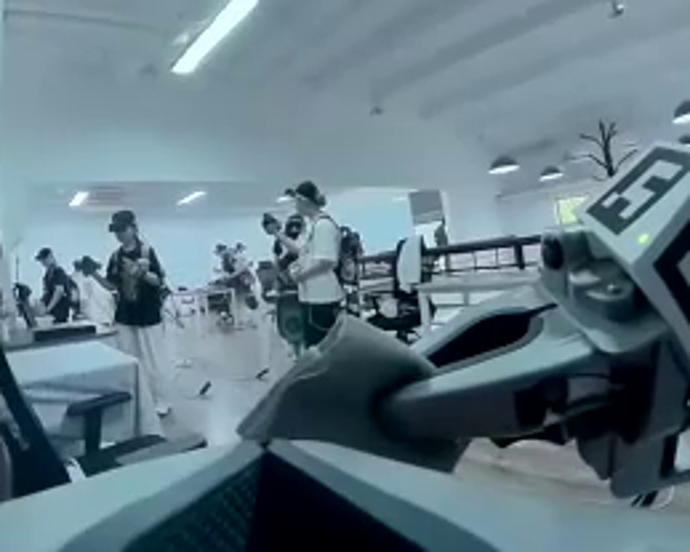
Depth estimate for the surface at (73, 212), please.
A: 393 centimetres
B: 213 centimetres
A
Now find how far the surface at (411, 20) is from the surface at (35, 356).
A: 202 centimetres
B: 617 centimetres
C: 293 centimetres
D: 426 centimetres
D
Is the gap between the camera and the surface at (608, 316) smaller than 30 centimetres?
A: Yes
B: No
A
What's the depth of the surface at (411, 20) in this frame?
A: 608 centimetres
B: 1004 centimetres
C: 368 centimetres
D: 1659 centimetres
C
I'd like the distance from the camera to the surface at (504, 6).
A: 556 centimetres
B: 239 centimetres
C: 364 centimetres
D: 156 centimetres
C
